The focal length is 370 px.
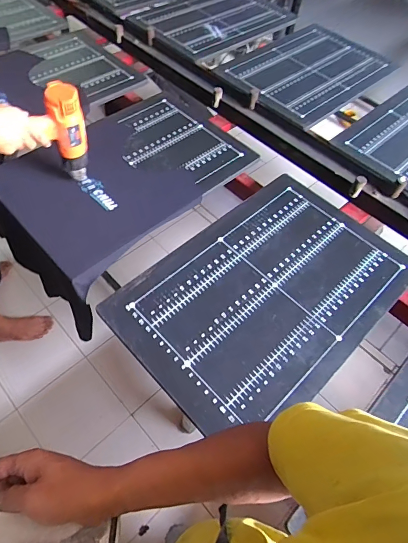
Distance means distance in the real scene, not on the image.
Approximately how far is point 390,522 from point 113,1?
1694 mm

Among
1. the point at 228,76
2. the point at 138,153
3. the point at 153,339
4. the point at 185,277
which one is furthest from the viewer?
the point at 228,76

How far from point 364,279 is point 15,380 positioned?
1.258m

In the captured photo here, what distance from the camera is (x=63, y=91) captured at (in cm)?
67.5

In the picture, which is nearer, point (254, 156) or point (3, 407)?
point (254, 156)

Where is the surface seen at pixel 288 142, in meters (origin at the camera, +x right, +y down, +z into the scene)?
(0.221, -0.341, 0.969)

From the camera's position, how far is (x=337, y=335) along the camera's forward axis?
2.306 feet

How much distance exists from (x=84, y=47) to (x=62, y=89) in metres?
0.651

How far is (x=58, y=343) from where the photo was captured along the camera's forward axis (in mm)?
1445

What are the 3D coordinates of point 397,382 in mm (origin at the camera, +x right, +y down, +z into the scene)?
(340, 195, 662)

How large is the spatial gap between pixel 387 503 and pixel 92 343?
1.331m

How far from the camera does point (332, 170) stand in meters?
0.930

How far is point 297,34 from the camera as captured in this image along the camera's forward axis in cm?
129.0

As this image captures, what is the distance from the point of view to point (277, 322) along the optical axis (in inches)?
28.39

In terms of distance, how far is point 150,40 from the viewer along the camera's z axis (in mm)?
1187

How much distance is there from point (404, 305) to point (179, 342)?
0.502 metres

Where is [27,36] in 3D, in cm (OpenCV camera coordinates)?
(-58.8, -78.2, 119.1)

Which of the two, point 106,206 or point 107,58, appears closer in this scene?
point 106,206

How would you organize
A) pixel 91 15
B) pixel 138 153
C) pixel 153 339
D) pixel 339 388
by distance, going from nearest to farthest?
pixel 153 339 → pixel 138 153 → pixel 91 15 → pixel 339 388

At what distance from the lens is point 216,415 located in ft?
2.016

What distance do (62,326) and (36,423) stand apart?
1.202 ft

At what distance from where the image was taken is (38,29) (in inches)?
47.65

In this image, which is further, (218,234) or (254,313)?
(218,234)
